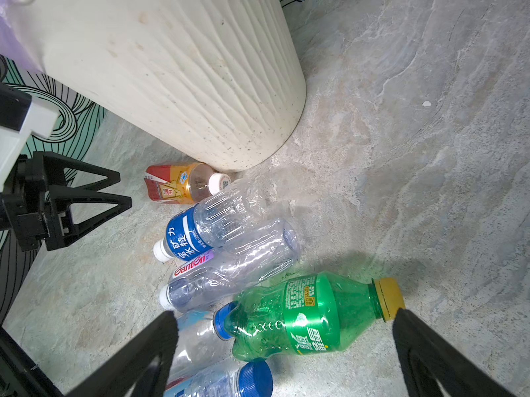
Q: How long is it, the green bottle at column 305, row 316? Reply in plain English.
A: About 15.8 cm.
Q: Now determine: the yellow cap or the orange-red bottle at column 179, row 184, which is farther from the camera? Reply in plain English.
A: Probably the orange-red bottle.
